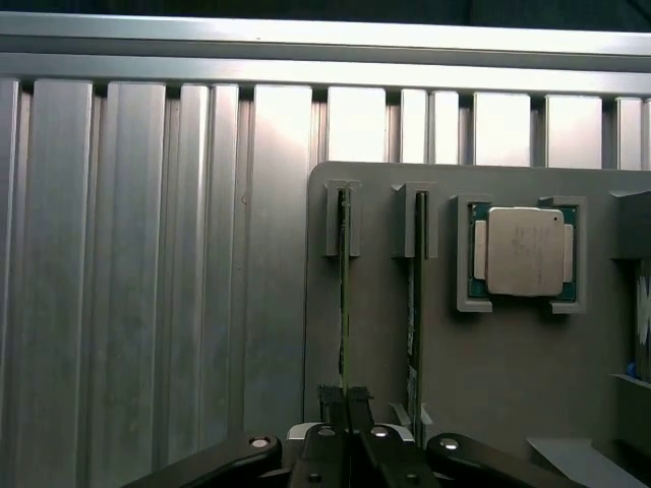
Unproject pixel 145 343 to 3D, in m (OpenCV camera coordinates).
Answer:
(-0.094, 0.050, 0.210)

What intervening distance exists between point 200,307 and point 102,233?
0.217 ft

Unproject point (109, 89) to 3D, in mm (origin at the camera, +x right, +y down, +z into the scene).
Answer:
(-117, -86, 215)

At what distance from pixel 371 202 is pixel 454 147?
0.184ft

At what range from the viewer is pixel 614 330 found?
0.675ft

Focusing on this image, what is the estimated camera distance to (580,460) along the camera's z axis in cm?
18.8

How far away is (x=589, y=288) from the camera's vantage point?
206mm

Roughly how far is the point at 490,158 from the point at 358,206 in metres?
0.09

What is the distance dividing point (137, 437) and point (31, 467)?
5.7cm

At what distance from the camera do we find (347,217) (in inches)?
7.12

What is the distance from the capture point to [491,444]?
203mm

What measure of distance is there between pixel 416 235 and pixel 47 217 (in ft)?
0.63

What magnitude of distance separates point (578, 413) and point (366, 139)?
0.592 ft

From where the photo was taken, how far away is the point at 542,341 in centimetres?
20.5

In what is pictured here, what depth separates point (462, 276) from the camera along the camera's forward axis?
0.20 meters

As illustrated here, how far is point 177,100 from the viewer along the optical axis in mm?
218

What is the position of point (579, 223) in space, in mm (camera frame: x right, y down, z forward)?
(125, -13, 195)

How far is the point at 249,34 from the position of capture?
21.7 centimetres

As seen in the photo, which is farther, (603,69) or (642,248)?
(603,69)

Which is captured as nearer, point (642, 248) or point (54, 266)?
point (642, 248)
